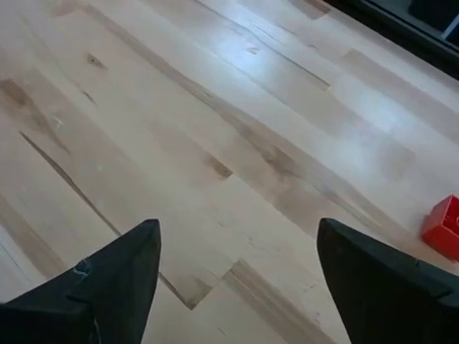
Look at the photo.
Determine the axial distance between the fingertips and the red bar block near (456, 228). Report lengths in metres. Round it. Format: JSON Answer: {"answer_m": 0.09}
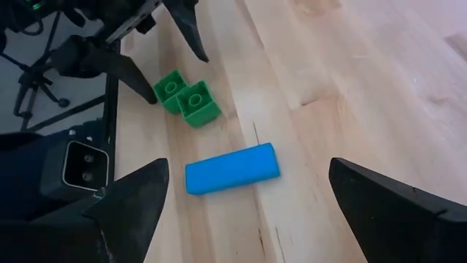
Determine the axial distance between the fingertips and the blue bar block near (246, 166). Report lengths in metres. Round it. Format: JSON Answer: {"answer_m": 0.06}
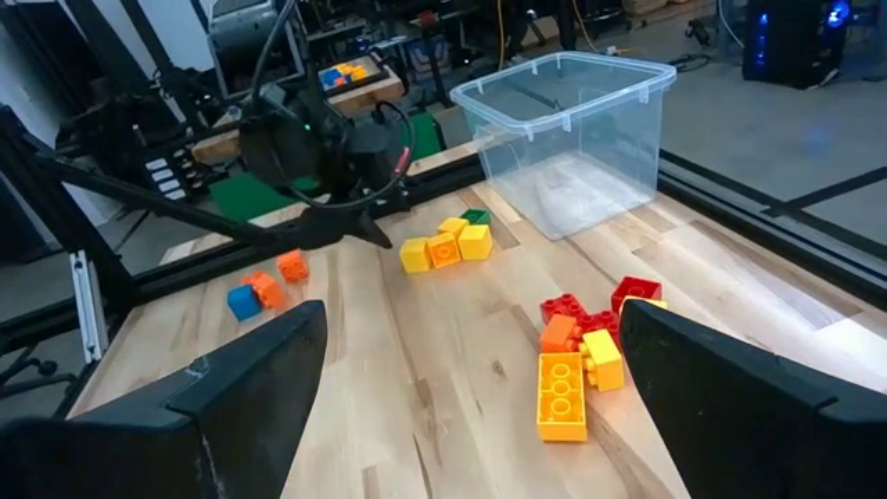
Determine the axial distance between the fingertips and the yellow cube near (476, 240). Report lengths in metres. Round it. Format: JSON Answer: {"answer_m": 0.39}
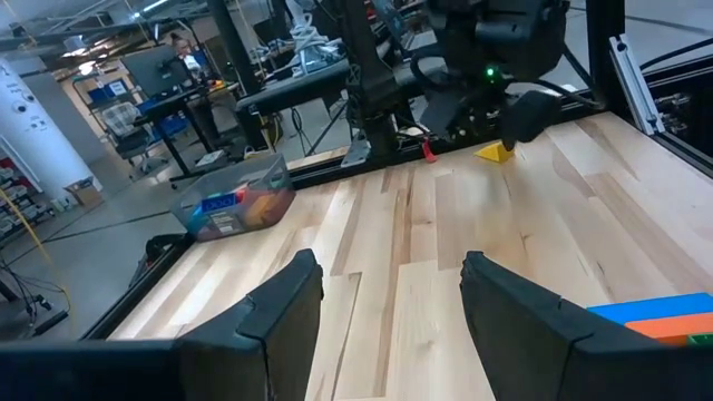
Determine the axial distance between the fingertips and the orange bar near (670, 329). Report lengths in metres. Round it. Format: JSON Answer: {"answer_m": 0.09}
